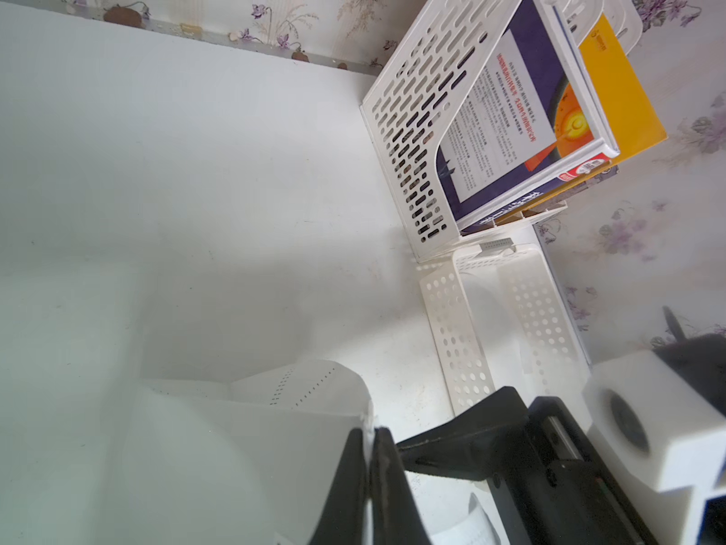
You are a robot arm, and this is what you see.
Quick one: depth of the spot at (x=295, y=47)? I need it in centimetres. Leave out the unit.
48.1
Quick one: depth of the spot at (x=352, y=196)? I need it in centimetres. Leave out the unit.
43.5
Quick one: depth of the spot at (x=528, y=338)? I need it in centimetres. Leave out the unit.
51.8
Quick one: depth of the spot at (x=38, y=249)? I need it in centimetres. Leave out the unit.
26.0
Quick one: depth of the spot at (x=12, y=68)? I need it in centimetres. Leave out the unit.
28.5
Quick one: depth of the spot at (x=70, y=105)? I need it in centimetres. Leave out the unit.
29.9
